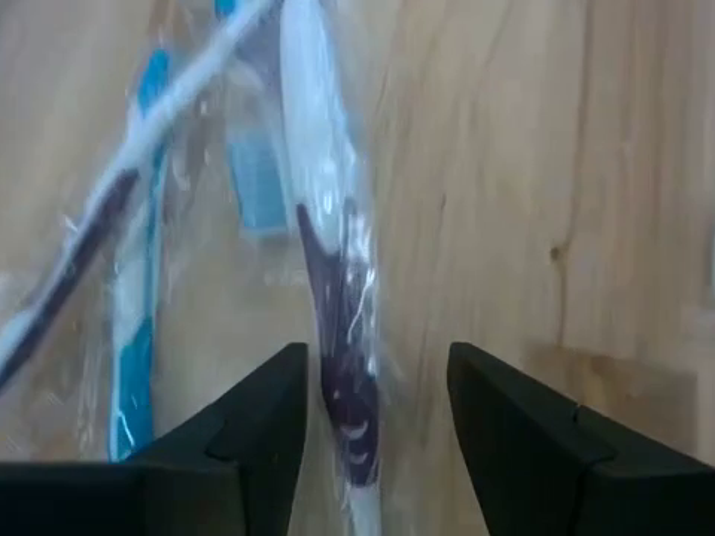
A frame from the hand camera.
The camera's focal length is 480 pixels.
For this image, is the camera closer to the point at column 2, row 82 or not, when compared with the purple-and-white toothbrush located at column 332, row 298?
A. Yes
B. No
B
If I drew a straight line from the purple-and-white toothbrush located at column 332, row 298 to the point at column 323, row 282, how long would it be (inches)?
0.2 in.
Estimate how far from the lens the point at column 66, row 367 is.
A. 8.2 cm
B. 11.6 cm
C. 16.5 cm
B
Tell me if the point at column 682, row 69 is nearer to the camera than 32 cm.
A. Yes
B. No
A
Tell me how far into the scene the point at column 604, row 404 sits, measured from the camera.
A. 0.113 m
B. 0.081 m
A
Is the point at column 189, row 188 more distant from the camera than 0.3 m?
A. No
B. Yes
A
